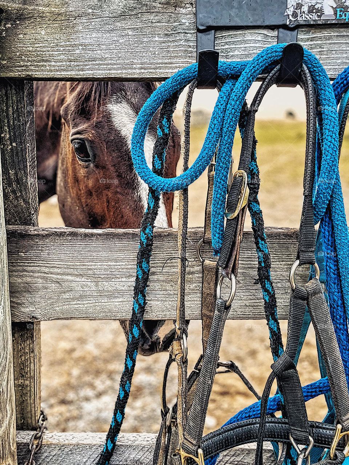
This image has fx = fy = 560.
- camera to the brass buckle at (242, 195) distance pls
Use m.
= 0.873
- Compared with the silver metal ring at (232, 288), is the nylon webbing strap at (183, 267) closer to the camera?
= No.
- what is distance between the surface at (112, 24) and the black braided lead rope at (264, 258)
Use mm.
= 520
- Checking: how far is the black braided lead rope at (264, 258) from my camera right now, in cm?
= 94.8
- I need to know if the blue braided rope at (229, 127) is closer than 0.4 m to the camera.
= No.
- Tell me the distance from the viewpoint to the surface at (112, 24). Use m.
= 1.044
